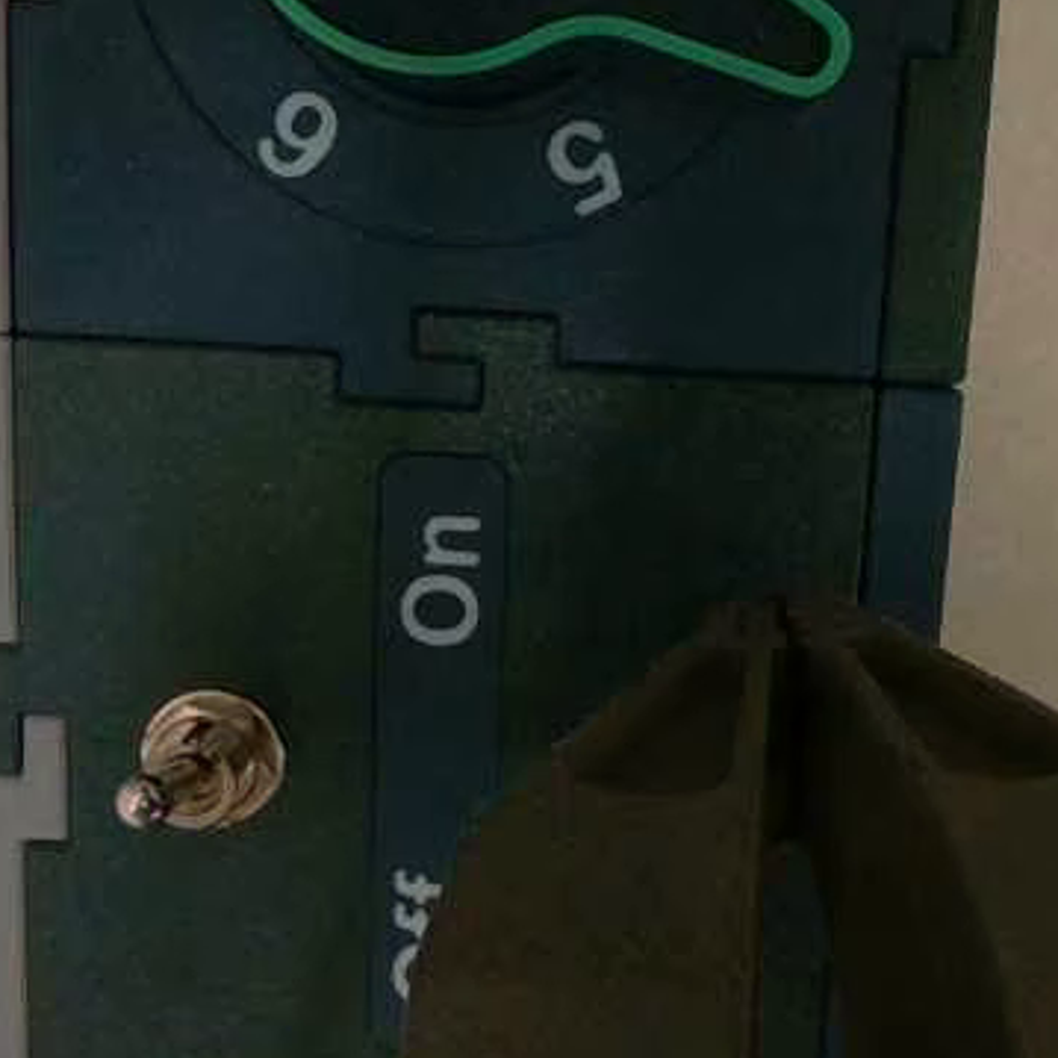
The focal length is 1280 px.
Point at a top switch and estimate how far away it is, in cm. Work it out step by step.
Position in the image: (210, 770)
Opposite edges: (139, 760), (284, 760)
Span in the image = 284 - 139 = 145 px
Physical span ~ 1.7 cm
Distance = focal length * physical span / span in the image = 1280 * 1.7 / 145 = 15.0 cm
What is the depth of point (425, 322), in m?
0.144
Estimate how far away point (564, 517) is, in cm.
14.9
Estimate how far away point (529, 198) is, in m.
0.143
